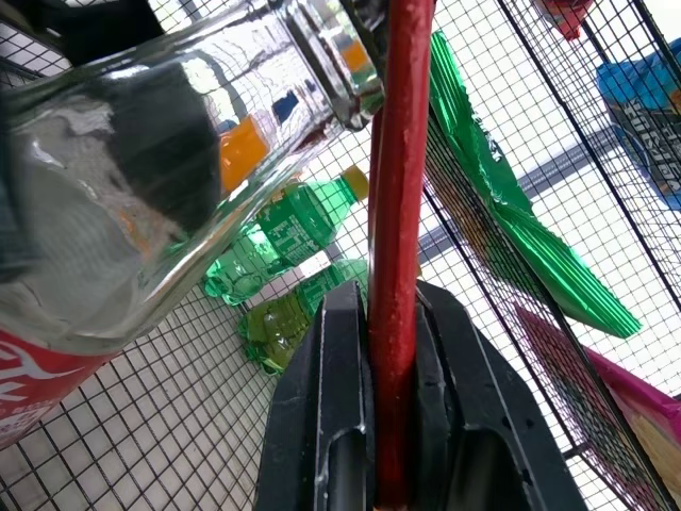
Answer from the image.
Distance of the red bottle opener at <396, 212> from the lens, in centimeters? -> 6.1
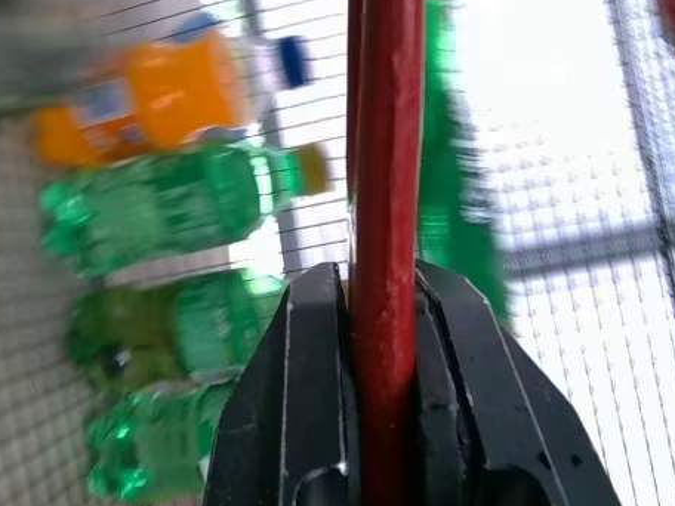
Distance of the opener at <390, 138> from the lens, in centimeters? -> 5.9
